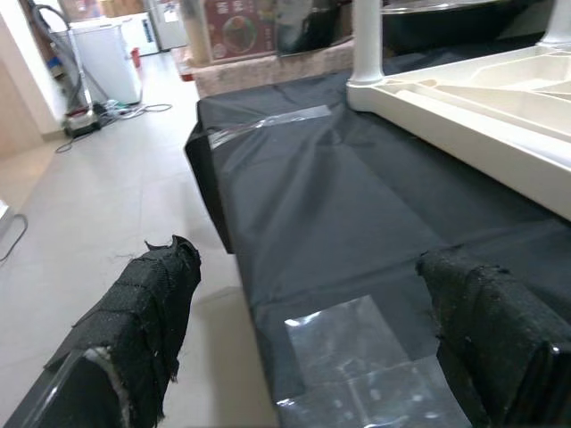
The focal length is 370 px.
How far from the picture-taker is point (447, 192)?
0.31m

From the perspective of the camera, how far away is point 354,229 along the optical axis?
0.29 m

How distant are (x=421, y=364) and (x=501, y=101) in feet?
1.17

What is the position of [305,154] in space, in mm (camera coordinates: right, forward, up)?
(18, 410, 66)

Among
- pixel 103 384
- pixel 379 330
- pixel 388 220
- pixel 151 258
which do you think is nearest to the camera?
pixel 103 384

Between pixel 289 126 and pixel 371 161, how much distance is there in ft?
0.52

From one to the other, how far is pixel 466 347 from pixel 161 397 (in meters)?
0.07

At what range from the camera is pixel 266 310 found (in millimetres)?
228

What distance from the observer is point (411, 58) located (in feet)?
2.35

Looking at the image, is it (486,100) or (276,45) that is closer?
(486,100)

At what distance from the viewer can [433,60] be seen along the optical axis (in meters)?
0.68

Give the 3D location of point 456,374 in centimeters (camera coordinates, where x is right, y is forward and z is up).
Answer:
(3.9, 8.5, -3.7)

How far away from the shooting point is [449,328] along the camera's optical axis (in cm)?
8.8

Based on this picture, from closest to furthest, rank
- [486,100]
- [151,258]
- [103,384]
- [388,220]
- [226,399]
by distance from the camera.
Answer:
1. [103,384]
2. [151,258]
3. [388,220]
4. [486,100]
5. [226,399]

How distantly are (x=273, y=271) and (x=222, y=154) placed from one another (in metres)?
0.23

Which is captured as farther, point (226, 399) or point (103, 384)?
point (226, 399)

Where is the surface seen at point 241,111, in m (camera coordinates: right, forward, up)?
(-0.075, 0.577, 0.161)

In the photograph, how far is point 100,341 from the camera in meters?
0.06

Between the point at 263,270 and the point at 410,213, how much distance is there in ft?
0.42

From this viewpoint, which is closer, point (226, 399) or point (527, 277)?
point (527, 277)

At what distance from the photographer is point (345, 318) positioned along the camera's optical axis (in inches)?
8.48

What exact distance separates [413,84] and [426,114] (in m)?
0.11

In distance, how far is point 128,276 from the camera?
0.258 ft
